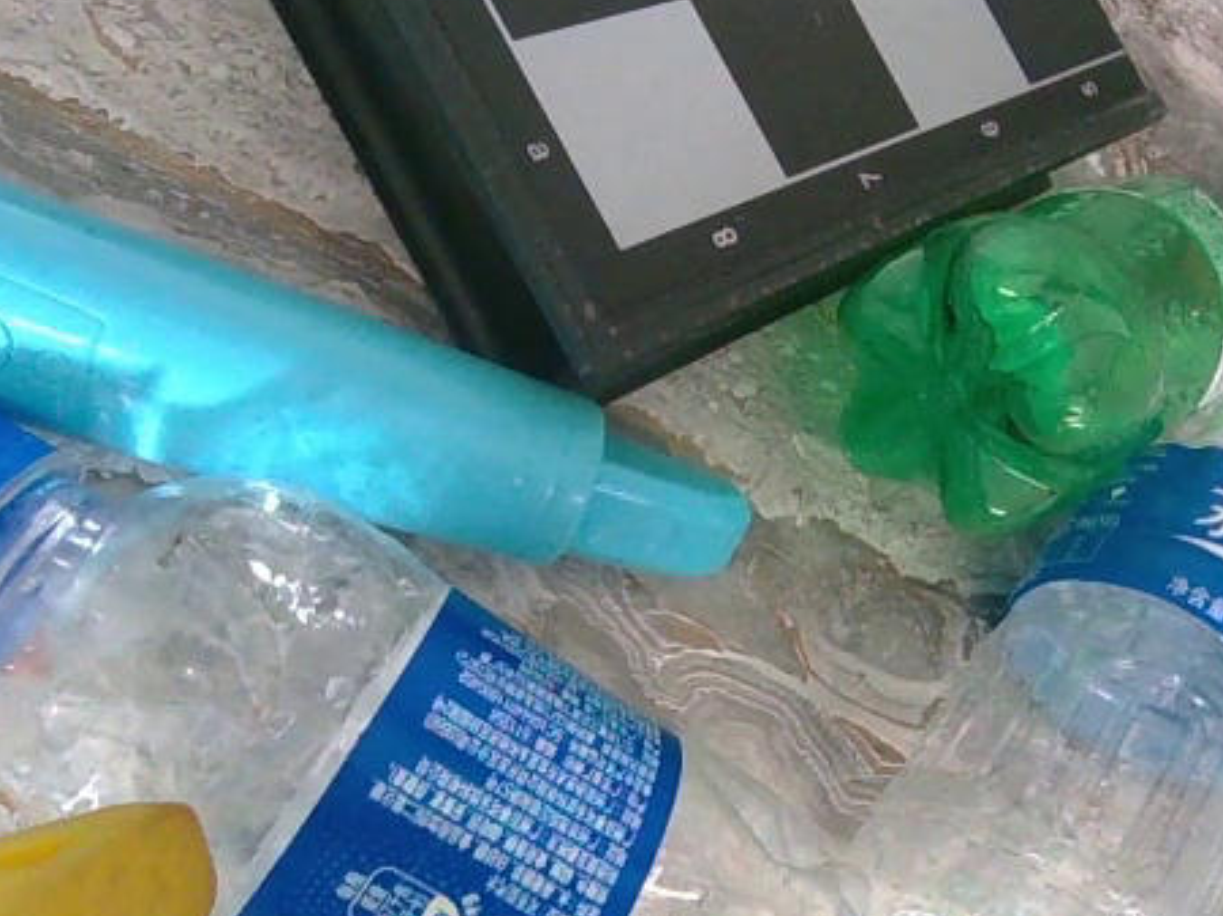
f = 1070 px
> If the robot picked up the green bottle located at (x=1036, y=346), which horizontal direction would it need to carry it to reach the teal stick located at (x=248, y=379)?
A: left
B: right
A
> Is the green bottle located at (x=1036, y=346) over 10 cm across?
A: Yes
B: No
B
